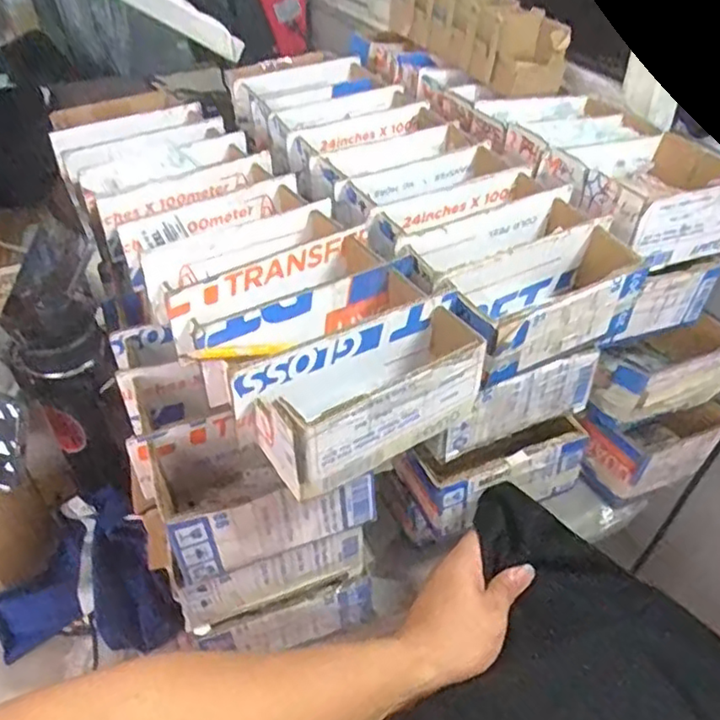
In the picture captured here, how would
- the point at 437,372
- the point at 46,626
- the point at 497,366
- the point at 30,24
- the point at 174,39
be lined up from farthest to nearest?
the point at 30,24, the point at 174,39, the point at 46,626, the point at 497,366, the point at 437,372

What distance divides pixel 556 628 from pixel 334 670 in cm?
19.2

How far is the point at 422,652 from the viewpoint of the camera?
45.2 centimetres

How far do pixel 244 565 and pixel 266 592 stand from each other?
59 millimetres

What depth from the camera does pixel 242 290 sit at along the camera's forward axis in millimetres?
541

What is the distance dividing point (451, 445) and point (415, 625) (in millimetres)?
157

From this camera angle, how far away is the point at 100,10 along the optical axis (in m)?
1.867

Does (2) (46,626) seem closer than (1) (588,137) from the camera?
Yes

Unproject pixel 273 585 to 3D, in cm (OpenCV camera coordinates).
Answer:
(-7.2, 18.7, 54.0)

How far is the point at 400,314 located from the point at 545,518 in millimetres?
223

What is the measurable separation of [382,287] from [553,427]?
0.726 ft

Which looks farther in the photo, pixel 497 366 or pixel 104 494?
pixel 104 494

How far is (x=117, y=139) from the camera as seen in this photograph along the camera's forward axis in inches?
29.43

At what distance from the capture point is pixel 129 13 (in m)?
1.838

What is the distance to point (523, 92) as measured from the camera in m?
0.765

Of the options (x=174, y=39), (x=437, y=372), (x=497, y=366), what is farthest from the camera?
(x=174, y=39)

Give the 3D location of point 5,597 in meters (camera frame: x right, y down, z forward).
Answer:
(-0.346, 0.232, 0.634)

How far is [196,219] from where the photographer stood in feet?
2.052

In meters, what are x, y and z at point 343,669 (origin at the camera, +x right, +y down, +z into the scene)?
(-0.010, 0.196, 0.411)

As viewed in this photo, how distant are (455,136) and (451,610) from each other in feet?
1.690

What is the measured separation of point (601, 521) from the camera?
72.0 centimetres

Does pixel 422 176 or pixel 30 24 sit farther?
pixel 30 24

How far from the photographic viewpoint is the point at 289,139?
74.0 cm
